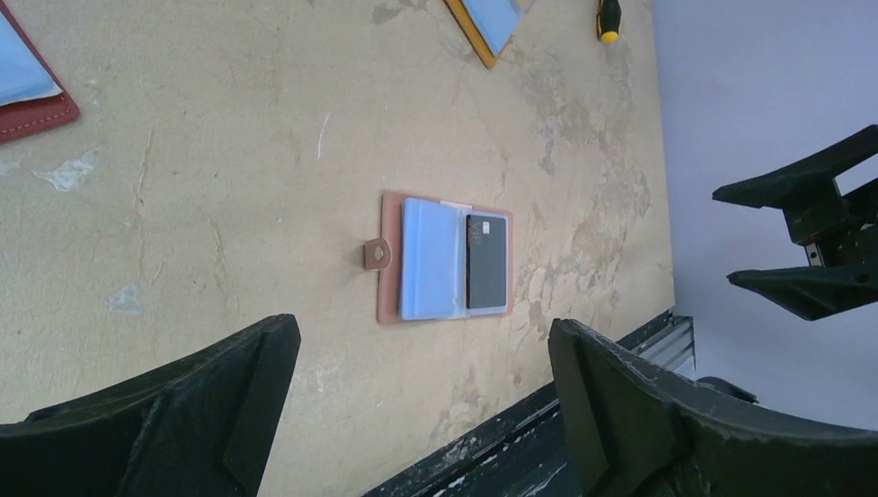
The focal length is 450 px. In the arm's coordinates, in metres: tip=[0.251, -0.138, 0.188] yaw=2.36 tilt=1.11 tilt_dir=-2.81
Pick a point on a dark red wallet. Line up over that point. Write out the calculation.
Dark red wallet: pixel (32, 87)
Where the gripper would land: (240, 307)
Offset right in the image ≈ -0.104 m
Offset up in the image ≈ 0.105 m
Image right, in the arm's axes = (cos(yaw), sin(yaw)) = (cos(2.36), sin(2.36)) = (-0.710, 0.704)
Image up, in the arm's axes = (-sin(yaw), cos(yaw)) = (-0.704, -0.710)
Move = offset right × image right + offset up × image up = -0.104 × (-0.710, 0.704) + 0.105 × (-0.704, -0.710) = (0.000, -0.148) m
New position = tip + move = (0.251, -0.138) + (0.000, -0.148) = (0.251, -0.286) m
Length of the move = √(0.000² + (-0.148)²) = 0.148 m
Lined up to begin with (within 0.02 m)? 0.148 ≥ 0.02, so no
